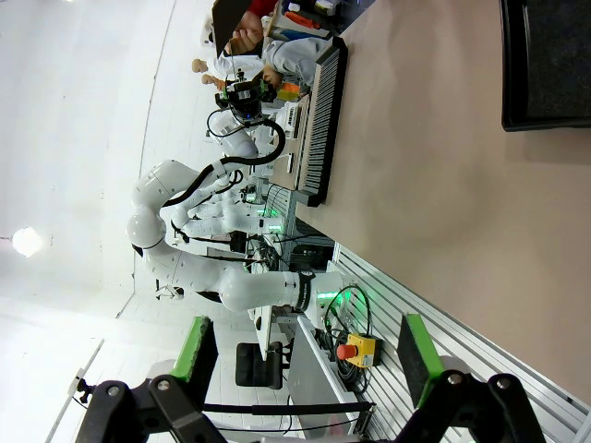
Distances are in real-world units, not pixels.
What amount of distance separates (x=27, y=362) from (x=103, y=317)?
5.010ft

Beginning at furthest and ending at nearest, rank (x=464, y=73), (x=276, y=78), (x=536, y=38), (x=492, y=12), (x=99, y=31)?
(x=99, y=31) > (x=276, y=78) > (x=464, y=73) > (x=492, y=12) > (x=536, y=38)

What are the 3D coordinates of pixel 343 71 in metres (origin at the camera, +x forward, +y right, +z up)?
(0.828, 0.125, 0.431)

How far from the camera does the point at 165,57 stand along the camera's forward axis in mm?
4183

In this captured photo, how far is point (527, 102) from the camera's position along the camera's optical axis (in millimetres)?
254

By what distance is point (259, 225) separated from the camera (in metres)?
2.186

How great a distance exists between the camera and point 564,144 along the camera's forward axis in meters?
0.221

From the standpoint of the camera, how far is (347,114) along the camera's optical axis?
78.6 cm

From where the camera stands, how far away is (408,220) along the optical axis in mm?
486

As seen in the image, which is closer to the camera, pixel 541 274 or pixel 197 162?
pixel 541 274

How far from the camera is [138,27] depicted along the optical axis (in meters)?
3.926

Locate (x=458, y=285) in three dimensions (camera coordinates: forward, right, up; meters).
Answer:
(0.360, 0.192, -0.067)

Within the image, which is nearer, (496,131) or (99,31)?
(496,131)

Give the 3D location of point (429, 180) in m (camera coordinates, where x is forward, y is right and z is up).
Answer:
(0.440, 0.188, 0.070)

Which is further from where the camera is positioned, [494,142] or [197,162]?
[197,162]

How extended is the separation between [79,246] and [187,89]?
3019mm

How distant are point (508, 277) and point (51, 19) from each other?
20.429ft

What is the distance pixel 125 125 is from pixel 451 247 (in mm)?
5019

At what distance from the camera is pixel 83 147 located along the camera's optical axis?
4.195m

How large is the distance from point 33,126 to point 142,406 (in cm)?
578.0

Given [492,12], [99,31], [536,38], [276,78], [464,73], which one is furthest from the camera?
[99,31]

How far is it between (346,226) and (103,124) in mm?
4836

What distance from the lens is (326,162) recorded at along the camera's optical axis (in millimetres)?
867
